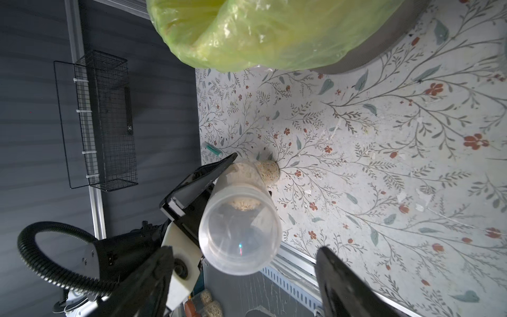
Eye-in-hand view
Q: Estimate how far the yellow-green bag located at (228, 35) sits to the left or right of the gripper tips.
A: 13 millimeters to the left
Q: fingertips to the yellow-green bag located at (228, 35), forward component along the gripper's axis only?
A: About 74 millimeters
Q: in gripper frame, up/down to the yellow-green bag located at (228, 35)?
A: 101 millimeters up
